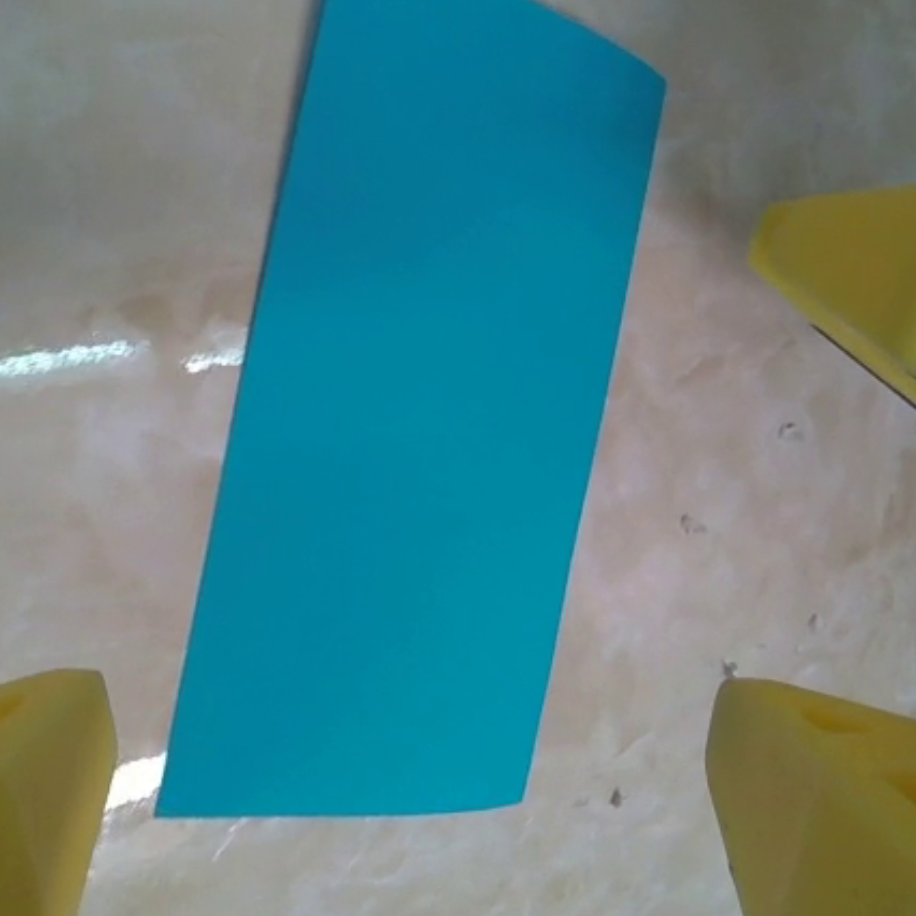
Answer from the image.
1. From the fingertips, how far forward (along the gripper axis) is the paper near x=420, y=403 (mm)?
Around 108 millimetres.
